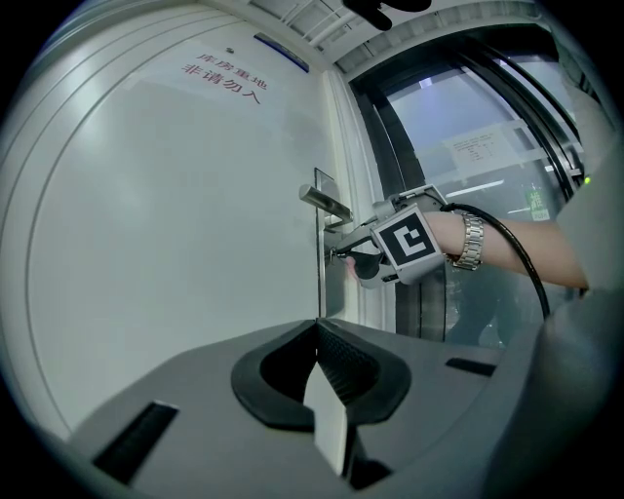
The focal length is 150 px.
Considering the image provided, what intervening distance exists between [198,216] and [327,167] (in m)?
0.319

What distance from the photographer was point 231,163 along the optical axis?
18.6 centimetres

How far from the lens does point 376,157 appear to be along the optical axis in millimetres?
623

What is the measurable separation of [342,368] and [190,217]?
0.207 m

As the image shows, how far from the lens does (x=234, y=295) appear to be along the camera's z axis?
169 mm

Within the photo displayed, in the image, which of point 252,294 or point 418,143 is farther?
point 418,143

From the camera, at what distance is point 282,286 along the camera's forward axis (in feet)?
0.726

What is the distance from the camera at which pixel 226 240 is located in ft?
0.568

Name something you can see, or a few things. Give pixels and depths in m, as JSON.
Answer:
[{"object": "door lock", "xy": [322, 255], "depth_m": 0.285}]

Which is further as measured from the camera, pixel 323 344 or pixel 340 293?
pixel 340 293

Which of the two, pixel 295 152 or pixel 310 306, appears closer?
pixel 310 306

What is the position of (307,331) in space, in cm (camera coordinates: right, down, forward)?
(-0.3, 5.5, 9.0)

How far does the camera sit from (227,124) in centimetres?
18.0

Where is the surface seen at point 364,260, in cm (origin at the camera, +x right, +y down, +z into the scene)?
(7.6, 1.8, 20.9)

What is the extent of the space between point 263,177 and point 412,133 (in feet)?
2.915

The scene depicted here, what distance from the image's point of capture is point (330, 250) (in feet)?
0.975

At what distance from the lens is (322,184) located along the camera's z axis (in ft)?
1.051

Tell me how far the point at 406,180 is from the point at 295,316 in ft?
2.496
